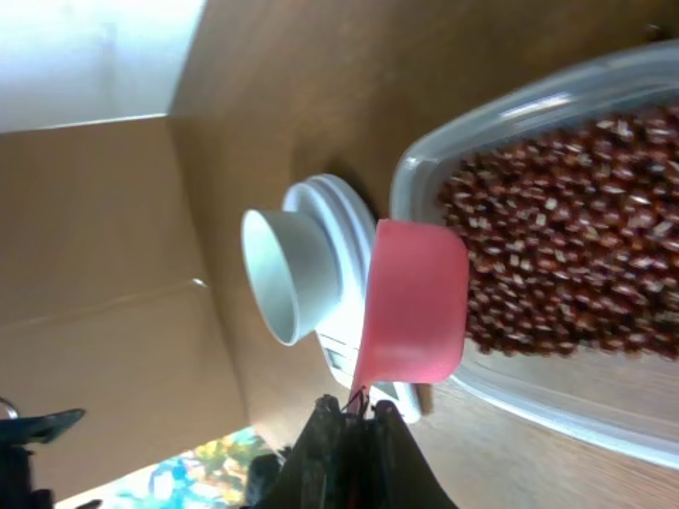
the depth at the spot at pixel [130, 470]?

Approximately 1109 mm.

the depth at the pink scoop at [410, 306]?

Approximately 103 mm.

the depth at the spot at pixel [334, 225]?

Approximately 368 mm.

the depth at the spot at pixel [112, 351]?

Approximately 1096 mm.

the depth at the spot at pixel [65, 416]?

Approximately 495 mm.

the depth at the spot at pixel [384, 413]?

Approximately 84 mm.

